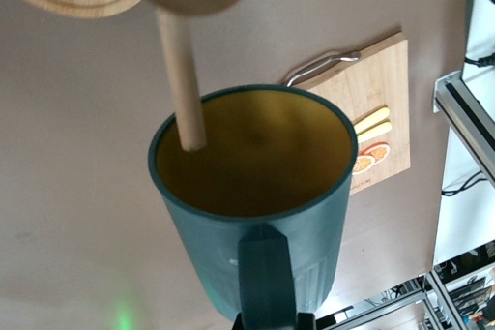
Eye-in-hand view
the cup @ <257, 199> z distance from camera (mm): 214
the cup @ <257, 199> est. width (mm): 75
the cup @ <257, 199> span (mm): 115
